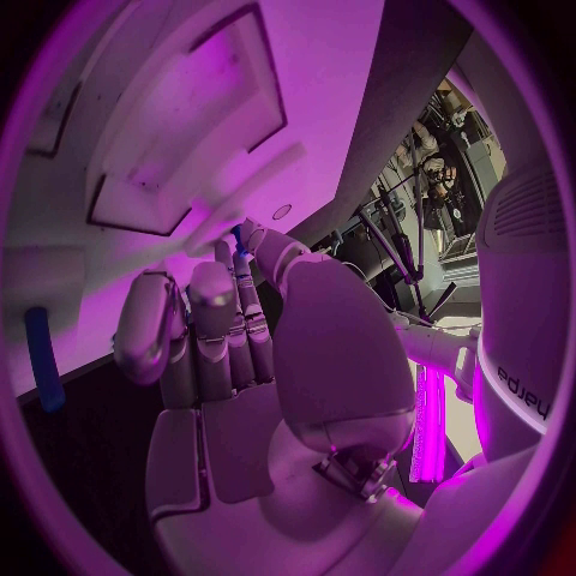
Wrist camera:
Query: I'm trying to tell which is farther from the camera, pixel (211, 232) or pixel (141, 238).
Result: Pixel (211, 232) is deeper.
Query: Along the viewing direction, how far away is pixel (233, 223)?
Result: Roughly 12.8cm.
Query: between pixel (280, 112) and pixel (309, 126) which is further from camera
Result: Pixel (309, 126) is farther.
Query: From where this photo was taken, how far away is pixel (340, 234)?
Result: Somewhere near 125.6cm.
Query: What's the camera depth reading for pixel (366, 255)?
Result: Estimated at 139.2cm.
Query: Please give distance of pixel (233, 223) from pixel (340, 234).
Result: It's about 127.5cm.
